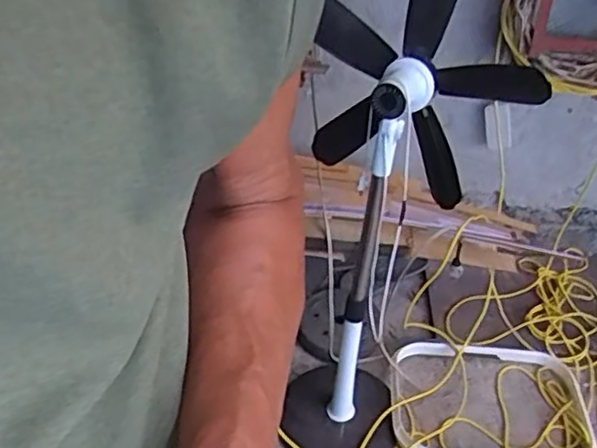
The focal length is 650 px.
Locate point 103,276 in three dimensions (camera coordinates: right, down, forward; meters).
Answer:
(-0.072, 0.020, 0.242)

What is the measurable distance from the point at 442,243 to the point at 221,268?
103.9 centimetres

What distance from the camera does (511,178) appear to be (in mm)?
1714

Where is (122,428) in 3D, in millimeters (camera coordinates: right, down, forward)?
(-72, 84, 267)

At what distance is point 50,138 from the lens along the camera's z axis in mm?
210

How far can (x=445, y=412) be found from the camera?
4.774 feet

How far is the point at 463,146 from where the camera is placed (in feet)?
5.237

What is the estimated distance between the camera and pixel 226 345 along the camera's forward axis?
0.317 metres

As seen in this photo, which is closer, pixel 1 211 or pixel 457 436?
pixel 1 211

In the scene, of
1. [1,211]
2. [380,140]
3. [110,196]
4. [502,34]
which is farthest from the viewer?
[502,34]

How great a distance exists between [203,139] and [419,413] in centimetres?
133.2

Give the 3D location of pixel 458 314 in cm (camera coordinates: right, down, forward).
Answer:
(42.3, 24.0, 167.0)

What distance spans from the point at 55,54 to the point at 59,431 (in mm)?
135

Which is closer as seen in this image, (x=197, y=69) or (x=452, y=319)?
(x=197, y=69)

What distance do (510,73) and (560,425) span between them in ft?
2.848

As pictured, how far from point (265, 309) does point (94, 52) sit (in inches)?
6.67

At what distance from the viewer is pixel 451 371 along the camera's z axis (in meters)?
1.538

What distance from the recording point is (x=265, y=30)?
0.765ft

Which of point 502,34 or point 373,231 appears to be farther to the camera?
point 502,34

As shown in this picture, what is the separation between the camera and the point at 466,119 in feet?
5.095

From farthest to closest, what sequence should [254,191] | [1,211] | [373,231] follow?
[373,231] → [254,191] → [1,211]

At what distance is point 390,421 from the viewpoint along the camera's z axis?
1.396 m

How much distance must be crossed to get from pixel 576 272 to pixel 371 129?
1034 mm
